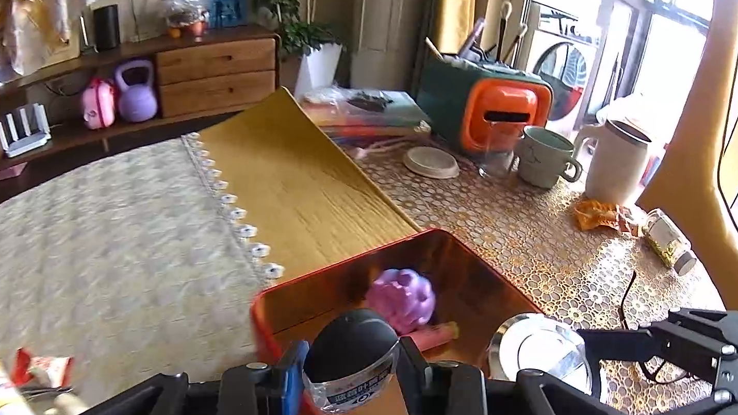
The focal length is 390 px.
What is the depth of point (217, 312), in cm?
31.9
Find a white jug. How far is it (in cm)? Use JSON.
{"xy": [620, 156], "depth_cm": 45.8}
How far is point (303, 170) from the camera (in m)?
0.510
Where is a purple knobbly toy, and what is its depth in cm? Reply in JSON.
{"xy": [403, 296], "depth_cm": 27.9}
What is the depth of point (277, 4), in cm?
143.8
